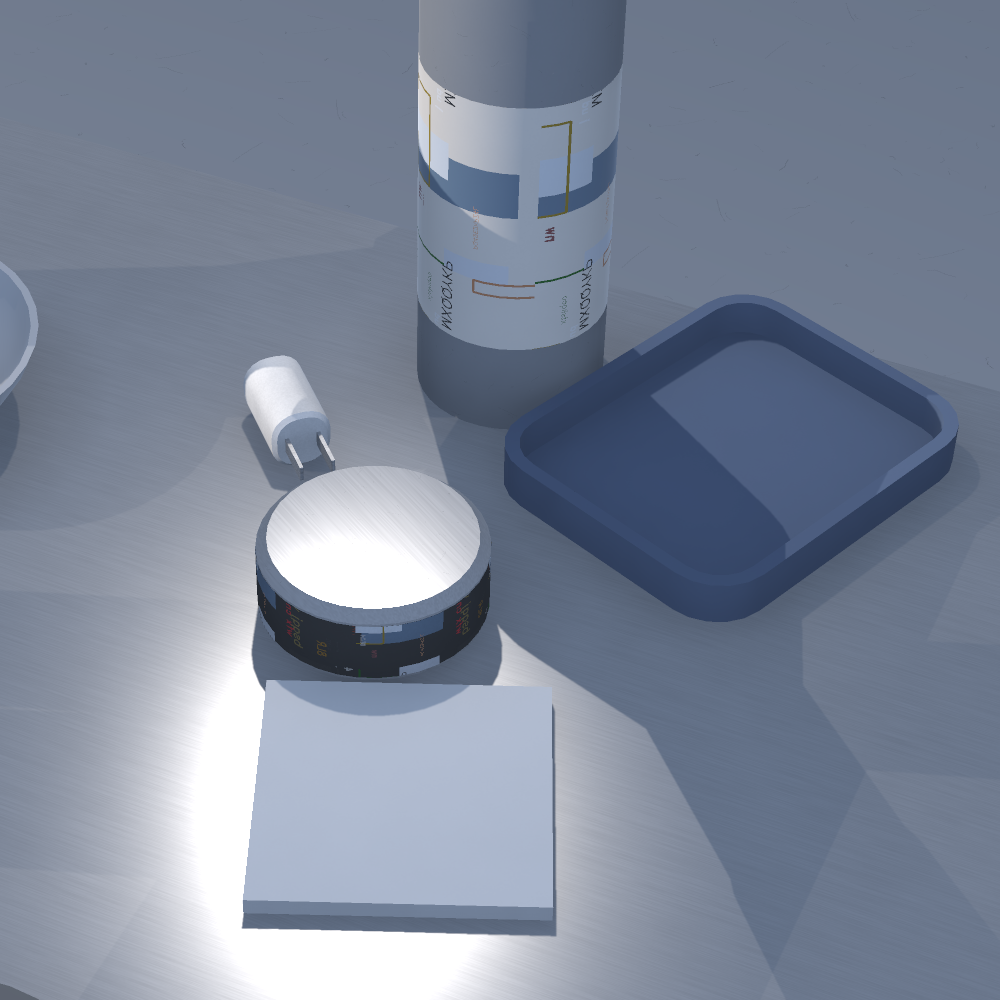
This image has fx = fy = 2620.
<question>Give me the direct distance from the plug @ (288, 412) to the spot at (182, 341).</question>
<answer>9.4 cm</answer>
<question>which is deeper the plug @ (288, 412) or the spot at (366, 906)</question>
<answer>the plug @ (288, 412)</answer>
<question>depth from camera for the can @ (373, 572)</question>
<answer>92.8 cm</answer>
